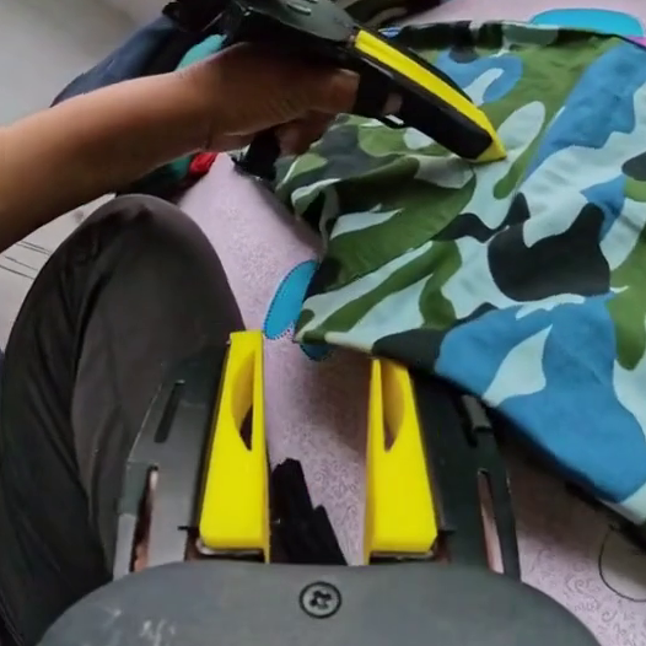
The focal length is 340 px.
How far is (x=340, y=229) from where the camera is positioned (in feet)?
0.84

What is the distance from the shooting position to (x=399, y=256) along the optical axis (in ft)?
0.72

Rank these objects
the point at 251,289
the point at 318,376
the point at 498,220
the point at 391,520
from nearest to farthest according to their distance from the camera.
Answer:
the point at 391,520, the point at 498,220, the point at 318,376, the point at 251,289

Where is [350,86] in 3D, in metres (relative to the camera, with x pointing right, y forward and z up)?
(0.016, 0.168, 0.133)

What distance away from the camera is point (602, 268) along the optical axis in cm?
14.4

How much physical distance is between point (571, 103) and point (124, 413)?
36.9 cm

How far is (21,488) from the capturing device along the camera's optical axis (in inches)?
5.73

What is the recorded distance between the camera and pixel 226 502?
6.2 centimetres

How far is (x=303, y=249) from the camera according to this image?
0.33 m

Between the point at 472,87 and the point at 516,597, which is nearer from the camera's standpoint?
the point at 516,597

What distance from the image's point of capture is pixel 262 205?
0.41m

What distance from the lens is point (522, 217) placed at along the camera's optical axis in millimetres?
182

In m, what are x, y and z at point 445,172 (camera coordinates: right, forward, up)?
(0.092, 0.236, 0.112)

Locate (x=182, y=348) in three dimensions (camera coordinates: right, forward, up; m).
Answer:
(-0.080, 0.186, -0.014)

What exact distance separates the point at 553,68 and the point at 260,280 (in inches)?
14.06

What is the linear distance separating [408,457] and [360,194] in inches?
9.20

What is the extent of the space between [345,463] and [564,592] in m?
0.15

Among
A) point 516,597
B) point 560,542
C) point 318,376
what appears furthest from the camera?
point 318,376

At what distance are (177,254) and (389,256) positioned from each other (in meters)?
0.14

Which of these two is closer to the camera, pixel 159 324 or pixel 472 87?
pixel 159 324

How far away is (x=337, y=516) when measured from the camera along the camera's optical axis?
0.675 ft

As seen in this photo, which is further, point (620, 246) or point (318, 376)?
point (318, 376)

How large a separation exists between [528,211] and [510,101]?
147 millimetres
